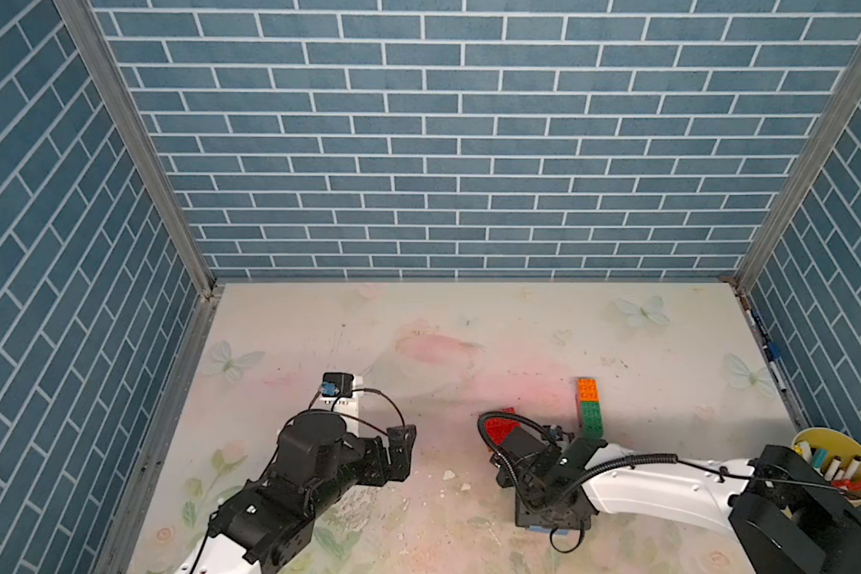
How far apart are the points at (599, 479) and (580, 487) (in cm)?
2.7
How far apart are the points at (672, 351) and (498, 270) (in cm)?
39.8
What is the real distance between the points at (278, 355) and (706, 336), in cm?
85.9
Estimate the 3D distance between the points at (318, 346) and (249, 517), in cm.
58.5
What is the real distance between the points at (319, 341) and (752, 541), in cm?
85.7
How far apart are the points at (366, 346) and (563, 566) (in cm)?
54.0
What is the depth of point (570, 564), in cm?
85.7
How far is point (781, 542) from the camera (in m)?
0.460
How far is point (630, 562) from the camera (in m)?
0.862
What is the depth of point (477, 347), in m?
1.123
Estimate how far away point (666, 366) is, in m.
1.104
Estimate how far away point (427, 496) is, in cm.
92.0
